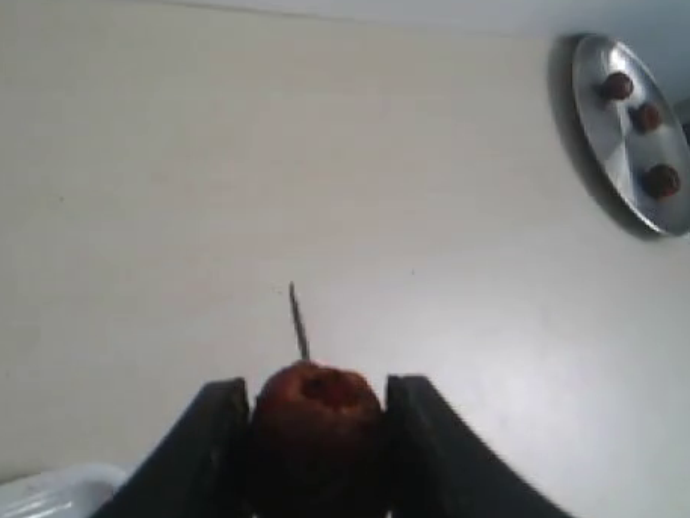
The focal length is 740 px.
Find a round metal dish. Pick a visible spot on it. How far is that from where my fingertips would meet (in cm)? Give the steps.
Where the fingertips would meet: pixel (314, 433), depth ≈ 12.0 cm
Round metal dish: pixel (627, 151), depth ≈ 70.7 cm
Ahead = object depth - fingertip depth = 70.7 - 12.0 = 58.7 cm
Right of the fingertips ≈ 30.4 cm
Down from the fingertips ≈ -11.0 cm
Straight-line distance = √(ahead² + right² + down²) = √(58.7² + 30.4² + (-11.0)²) = 67.0 cm
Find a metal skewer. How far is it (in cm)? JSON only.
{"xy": [295, 305], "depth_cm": 38.7}
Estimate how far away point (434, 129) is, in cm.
52.1
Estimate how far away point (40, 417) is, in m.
0.287
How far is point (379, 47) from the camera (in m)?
0.512
